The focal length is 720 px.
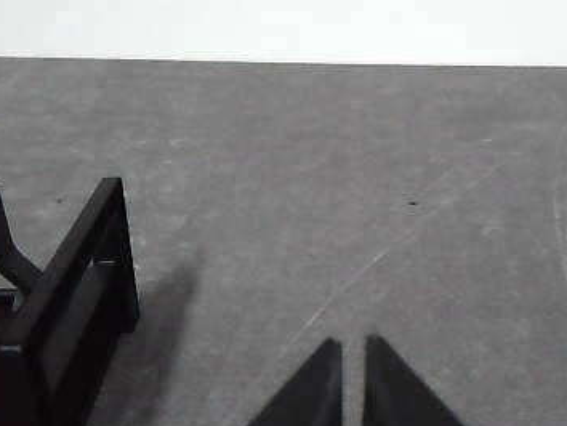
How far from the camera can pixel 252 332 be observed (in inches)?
14.02

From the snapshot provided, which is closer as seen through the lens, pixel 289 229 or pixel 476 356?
pixel 476 356

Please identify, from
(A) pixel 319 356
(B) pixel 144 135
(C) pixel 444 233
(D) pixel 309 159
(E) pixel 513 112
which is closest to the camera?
(A) pixel 319 356

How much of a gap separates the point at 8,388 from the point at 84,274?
82mm

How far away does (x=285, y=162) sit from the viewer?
52.1cm

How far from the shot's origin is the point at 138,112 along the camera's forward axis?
0.61 meters

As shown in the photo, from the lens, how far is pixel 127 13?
0.71 meters

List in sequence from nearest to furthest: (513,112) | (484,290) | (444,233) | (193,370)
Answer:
(193,370), (484,290), (444,233), (513,112)

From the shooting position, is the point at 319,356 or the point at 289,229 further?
the point at 289,229

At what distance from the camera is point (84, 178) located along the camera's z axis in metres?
0.50

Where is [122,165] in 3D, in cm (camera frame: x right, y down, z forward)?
(-11.3, -3.4, 52.1)

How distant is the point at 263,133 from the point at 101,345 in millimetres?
281

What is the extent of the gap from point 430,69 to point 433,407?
64.7 centimetres

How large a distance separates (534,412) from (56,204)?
1.030 feet

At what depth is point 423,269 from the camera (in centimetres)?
40.0

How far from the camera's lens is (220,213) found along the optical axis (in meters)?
0.46

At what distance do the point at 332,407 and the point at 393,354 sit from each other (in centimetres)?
1.6

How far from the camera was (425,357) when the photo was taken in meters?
0.34

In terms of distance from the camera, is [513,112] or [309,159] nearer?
[309,159]

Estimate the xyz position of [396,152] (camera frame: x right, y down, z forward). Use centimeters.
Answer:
(8.5, -4.5, 53.6)

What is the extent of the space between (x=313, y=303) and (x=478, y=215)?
139mm

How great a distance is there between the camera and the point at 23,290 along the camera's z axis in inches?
13.49

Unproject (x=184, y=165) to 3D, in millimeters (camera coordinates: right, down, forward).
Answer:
(-69, -34, 520)
